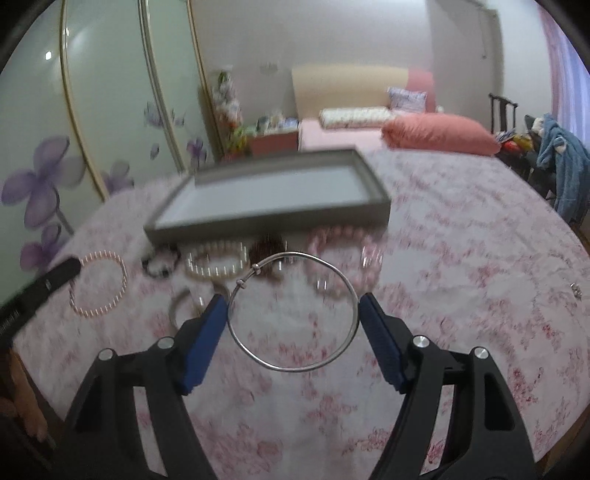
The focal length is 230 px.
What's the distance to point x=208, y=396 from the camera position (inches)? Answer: Around 5.2 inches.
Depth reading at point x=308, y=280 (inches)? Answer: Around 8.3 inches.
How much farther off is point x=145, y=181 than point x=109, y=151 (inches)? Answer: Around 12.8 inches.
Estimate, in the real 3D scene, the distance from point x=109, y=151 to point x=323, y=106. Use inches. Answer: Around 72.6 inches.
